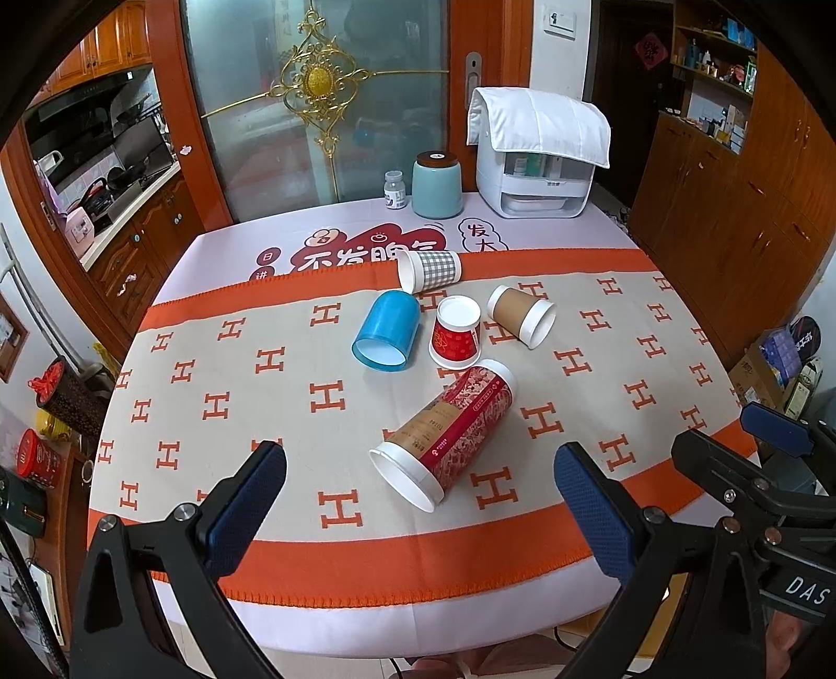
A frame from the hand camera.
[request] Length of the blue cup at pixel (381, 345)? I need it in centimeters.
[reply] 11.4 centimeters
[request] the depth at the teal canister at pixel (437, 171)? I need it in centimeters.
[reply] 58.9 centimeters
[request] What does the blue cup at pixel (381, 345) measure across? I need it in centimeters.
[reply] 6.9 centimeters
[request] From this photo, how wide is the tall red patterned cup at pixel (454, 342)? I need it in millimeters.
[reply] 59 millimeters
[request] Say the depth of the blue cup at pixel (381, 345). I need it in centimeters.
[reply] 40.5 centimeters
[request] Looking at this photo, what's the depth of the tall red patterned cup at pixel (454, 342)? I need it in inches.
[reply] 16.0 inches
